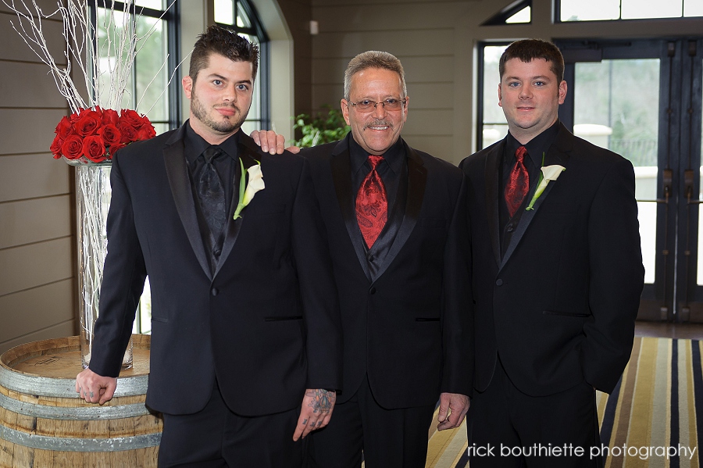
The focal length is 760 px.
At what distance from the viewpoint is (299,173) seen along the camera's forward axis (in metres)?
1.96

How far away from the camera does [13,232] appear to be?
3.41 m

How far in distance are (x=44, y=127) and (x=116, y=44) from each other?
1.12 metres

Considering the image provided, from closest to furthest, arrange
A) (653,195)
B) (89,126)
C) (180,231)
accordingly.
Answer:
(180,231) → (89,126) → (653,195)

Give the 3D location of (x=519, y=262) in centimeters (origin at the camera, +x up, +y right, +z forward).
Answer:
(-8, 47, 212)

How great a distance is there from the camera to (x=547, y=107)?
7.16 ft

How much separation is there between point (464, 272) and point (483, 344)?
224mm

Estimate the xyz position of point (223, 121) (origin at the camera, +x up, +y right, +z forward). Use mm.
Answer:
(273, -312, 1838)

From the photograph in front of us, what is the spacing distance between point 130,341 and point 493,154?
1240 millimetres

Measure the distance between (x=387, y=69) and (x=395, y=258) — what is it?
535mm

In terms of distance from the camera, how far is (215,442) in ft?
6.01

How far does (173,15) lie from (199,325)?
3715mm

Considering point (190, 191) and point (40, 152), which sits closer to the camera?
point (190, 191)

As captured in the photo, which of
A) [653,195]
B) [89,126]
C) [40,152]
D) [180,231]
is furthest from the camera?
[653,195]

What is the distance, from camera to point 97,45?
2.34m

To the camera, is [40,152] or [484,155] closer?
[484,155]

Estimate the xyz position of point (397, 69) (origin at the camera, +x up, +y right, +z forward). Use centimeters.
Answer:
(47, 13, 215)

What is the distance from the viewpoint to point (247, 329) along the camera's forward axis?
1.85 m

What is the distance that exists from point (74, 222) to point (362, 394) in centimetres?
229

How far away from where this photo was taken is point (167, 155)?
1878 millimetres

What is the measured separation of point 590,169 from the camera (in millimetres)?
2141

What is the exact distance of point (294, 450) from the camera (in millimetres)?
1929

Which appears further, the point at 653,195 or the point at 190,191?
the point at 653,195
